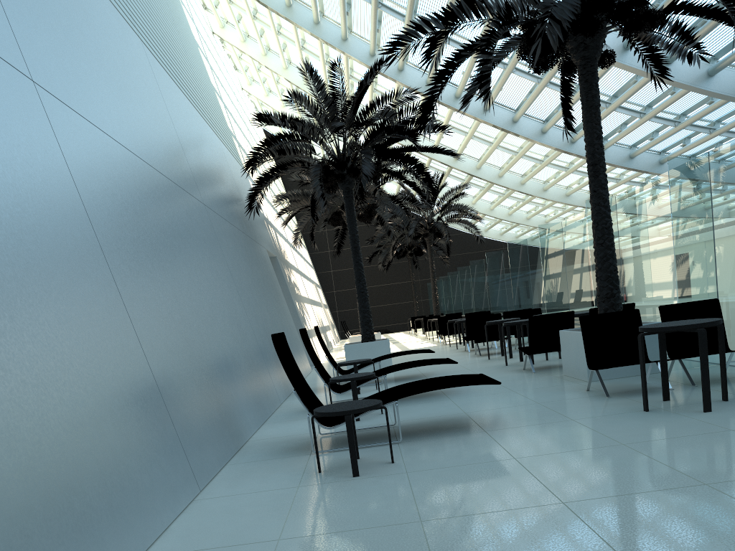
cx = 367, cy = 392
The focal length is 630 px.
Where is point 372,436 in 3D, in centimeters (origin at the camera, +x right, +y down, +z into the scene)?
(5, 45, 630)

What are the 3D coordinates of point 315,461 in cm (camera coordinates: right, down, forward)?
(-46, 61, 550)

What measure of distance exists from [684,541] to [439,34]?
849cm

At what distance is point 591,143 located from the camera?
8.19 meters

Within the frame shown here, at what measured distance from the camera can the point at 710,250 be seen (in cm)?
783

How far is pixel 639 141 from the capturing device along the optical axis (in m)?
19.0

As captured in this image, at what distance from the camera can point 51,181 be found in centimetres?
425

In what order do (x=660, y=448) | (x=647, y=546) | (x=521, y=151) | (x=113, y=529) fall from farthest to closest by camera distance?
(x=521, y=151), (x=660, y=448), (x=113, y=529), (x=647, y=546)

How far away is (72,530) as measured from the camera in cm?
302

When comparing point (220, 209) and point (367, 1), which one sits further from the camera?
point (367, 1)

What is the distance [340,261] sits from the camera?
125ft

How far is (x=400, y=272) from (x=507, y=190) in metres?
10.9

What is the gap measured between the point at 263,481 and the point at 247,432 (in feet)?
7.22

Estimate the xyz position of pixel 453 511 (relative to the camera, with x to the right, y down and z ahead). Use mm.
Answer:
(506, 704, 3693)

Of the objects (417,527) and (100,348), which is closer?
(417,527)

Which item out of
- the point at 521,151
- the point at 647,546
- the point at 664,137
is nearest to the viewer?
the point at 647,546

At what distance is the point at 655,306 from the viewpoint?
960cm

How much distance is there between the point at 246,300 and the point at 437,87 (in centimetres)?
431

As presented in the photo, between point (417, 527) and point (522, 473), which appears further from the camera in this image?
point (522, 473)

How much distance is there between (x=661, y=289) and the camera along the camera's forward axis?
9346 millimetres

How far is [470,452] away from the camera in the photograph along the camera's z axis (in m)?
5.09

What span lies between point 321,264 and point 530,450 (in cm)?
3452

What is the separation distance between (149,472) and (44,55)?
3.52m
